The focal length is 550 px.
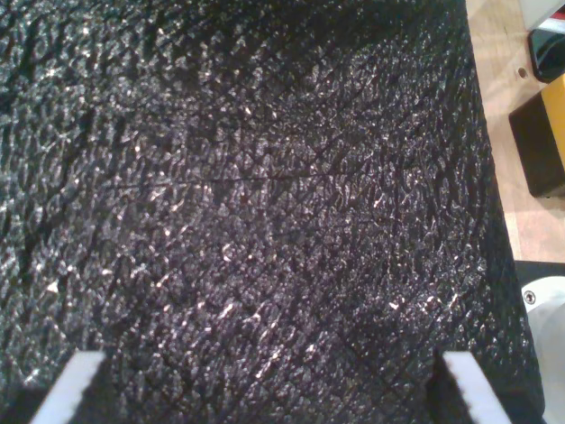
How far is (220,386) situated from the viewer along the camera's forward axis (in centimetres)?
20.8

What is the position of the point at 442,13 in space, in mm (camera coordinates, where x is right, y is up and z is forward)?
(94, 117, 326)

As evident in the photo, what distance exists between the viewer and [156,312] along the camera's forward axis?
0.21 metres

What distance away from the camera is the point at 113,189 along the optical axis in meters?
0.22

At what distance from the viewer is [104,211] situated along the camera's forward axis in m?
0.22

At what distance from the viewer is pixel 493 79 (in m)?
0.42

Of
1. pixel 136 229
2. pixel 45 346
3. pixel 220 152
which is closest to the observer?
pixel 45 346

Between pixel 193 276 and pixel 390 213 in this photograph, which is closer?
pixel 193 276

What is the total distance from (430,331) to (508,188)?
190 millimetres

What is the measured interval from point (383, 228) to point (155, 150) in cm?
10.8

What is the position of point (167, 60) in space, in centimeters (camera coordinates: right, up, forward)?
(-5.3, 6.9, 25.3)

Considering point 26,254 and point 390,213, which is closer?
point 26,254

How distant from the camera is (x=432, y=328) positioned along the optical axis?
0.24 meters

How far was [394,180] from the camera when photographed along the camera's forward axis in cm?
26.6

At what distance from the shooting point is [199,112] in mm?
248

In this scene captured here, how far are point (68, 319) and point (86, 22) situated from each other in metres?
0.13
